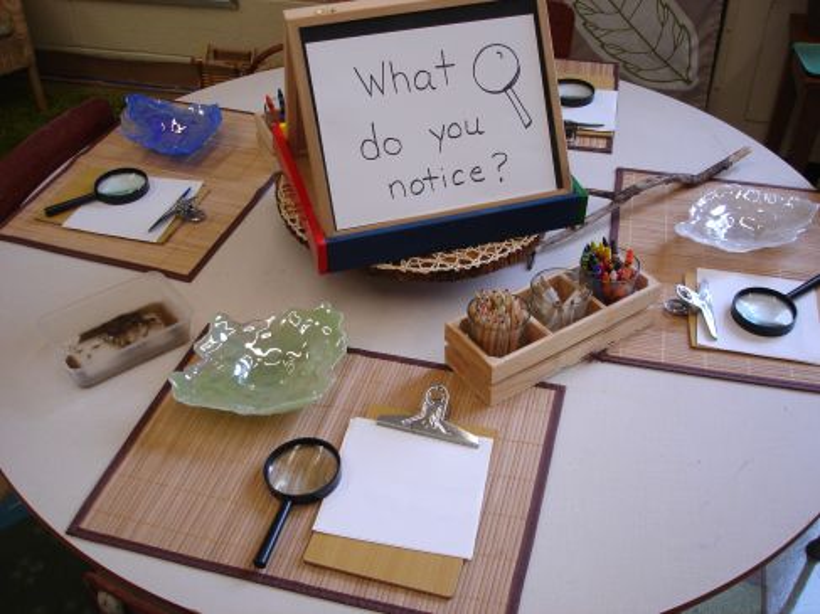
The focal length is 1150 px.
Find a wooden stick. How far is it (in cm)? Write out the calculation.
Location: (640, 189)
Endpoints: (536, 248), (750, 148)
Apparent size = √((750 − 536)² + (248 − 148)²) = 236 px
True size ≈ 29.3 cm
Depth = focal length × true size ÷ apparent size = 1150 × 29.3 ÷ 236 = 142.8 cm
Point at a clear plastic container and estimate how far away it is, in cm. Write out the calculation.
Location: (118, 328)
Endpoints: (58, 350), (187, 303)
Apparent size = √((187 − 58)² + (350 − 303)²) = 137 px
True size ≈ 15.1 cm
Depth = focal length × true size ÷ apparent size = 1150 × 15.1 ÷ 137 = 126.8 cm
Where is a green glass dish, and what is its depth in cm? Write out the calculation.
Location: (263, 362)
Endpoints: (172, 389), (346, 338)
Apparent size = √((346 − 172)² + (389 − 338)²) = 181 px
True size ≈ 19.1 cm
Depth = focal length × true size ÷ apparent size = 1150 × 19.1 ÷ 181 = 121.4 cm
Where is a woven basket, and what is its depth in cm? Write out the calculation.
Location: (431, 261)
Endpoints: (280, 214), (526, 258)
Apparent size = √((526 − 280)² + (258 − 214)²) = 250 px
True size ≈ 27.9 cm
Depth = focal length × true size ÷ apparent size = 1150 × 27.9 ÷ 250 = 128.3 cm
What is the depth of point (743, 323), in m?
1.252
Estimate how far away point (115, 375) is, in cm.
121.9
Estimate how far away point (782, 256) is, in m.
1.355
